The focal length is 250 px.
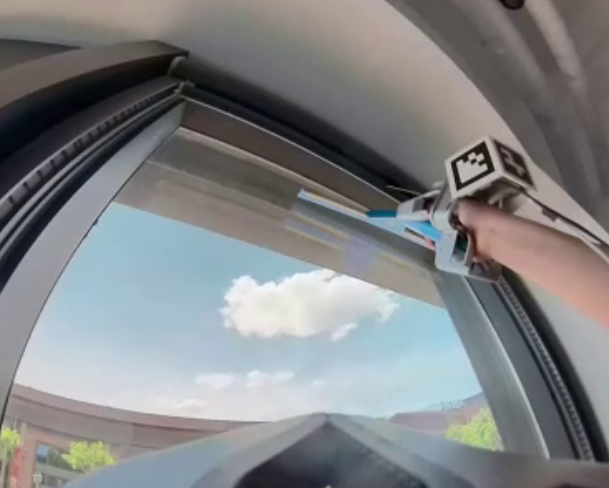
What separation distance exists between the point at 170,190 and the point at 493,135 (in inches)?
29.50

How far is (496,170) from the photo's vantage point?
0.228 m

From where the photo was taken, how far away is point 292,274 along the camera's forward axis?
1.502 feet

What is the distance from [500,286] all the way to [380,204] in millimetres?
378

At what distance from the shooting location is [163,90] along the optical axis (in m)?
0.312

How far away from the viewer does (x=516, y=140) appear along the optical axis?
544 millimetres

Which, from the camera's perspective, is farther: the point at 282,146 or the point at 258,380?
the point at 282,146

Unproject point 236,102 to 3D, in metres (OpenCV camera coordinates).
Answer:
(-0.109, -0.229, 0.384)

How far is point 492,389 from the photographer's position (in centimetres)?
44.7

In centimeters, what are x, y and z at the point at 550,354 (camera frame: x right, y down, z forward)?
(54.2, 21.9, 37.0)

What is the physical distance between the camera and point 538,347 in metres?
0.394

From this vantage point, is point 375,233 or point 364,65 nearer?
point 364,65

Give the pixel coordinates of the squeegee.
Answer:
(372, 213)

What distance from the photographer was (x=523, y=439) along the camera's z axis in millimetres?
330

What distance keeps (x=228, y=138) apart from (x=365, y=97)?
0.945 ft

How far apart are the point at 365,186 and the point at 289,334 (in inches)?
12.45

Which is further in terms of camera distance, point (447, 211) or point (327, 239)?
point (327, 239)

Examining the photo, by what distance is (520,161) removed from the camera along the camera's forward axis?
0.810ft
